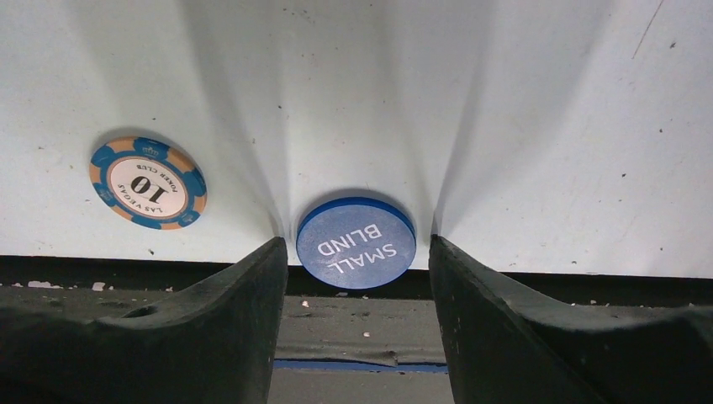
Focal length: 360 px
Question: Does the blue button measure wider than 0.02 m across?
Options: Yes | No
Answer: Yes

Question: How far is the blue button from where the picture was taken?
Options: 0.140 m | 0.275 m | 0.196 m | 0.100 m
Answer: 0.140 m

